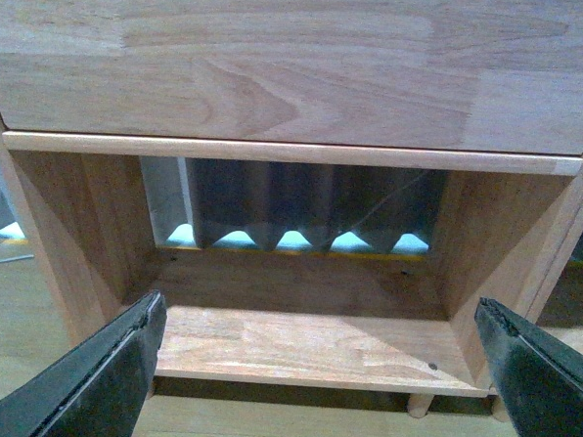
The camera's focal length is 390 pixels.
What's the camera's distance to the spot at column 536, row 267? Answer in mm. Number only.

427

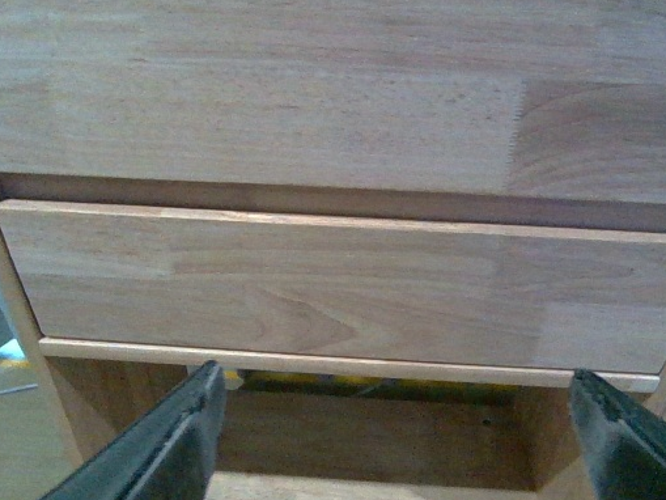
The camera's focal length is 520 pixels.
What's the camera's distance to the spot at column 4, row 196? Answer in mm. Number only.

414

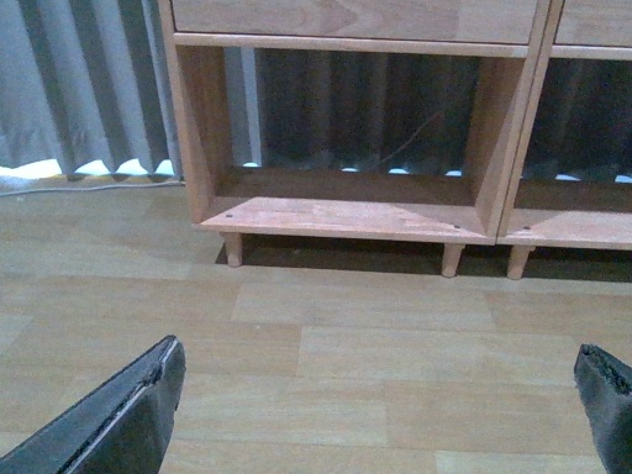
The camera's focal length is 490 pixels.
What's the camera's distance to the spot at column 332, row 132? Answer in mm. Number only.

1229

